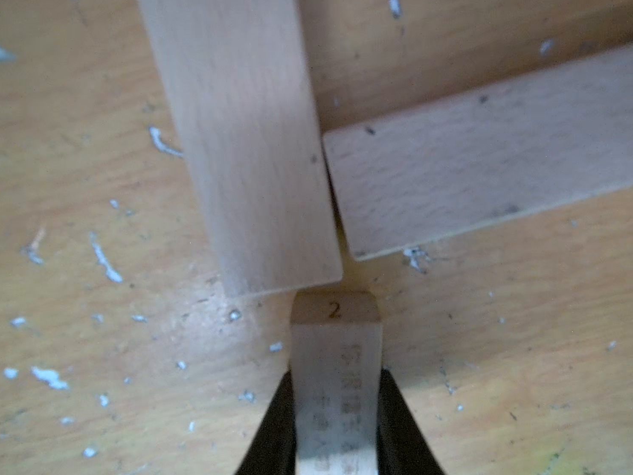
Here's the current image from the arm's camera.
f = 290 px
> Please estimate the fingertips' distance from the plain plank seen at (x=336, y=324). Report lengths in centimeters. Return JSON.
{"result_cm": 3.4}
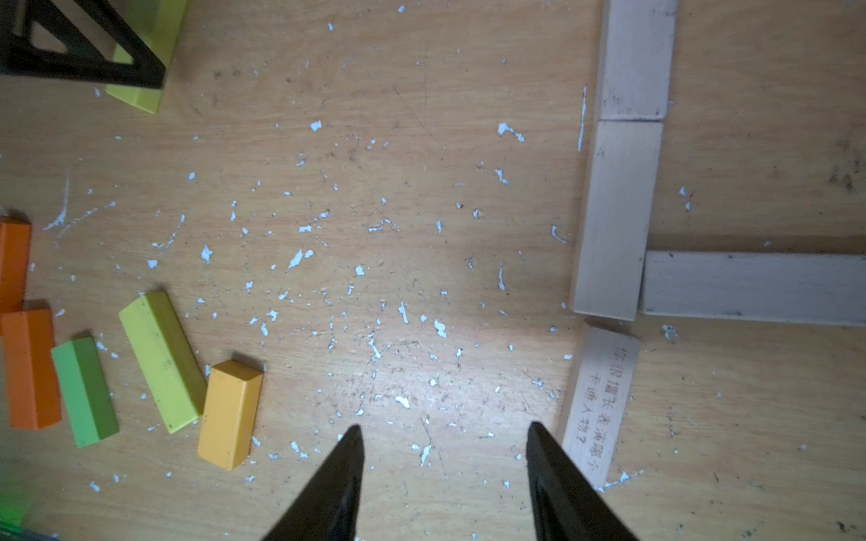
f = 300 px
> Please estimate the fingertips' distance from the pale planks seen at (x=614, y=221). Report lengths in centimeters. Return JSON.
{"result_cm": 12.4}
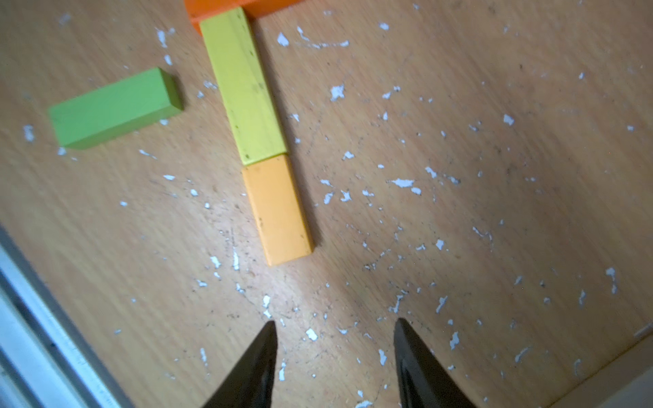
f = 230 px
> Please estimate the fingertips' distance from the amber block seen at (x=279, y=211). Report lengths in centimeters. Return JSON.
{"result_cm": 7.0}
